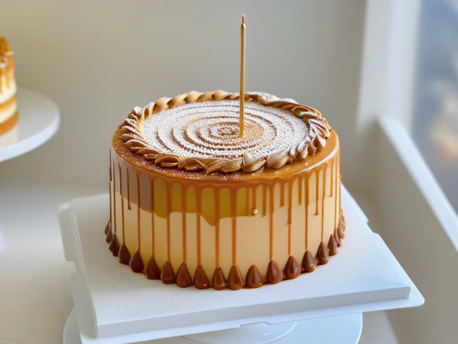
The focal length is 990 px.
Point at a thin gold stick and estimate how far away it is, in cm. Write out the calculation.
Position in the image: (242, 76)
Opposite edges: (241, 136), (243, 15)
Size in pixels = √((243 − 241)² + (136 − 15)²) = 121 px
Actual size ≈ 10.6 cm
Depth = focal length × actual size / size in pixels = 990 × 10.6 / 121 = 86.7 cm
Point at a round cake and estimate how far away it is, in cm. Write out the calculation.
Position in the image: (224, 190)
Opposite edges: (110, 191), (339, 190)
Size in pixels = √((339 − 110)² + (191 − 190)²) = 229 px
Actual size ≈ 19.4 cm
Depth = focal length × actual size / size in pixels = 990 × 19.4 / 229 = 83.9 cm
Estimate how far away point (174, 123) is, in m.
0.921
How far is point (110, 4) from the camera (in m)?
1.161
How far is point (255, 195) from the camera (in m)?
0.814
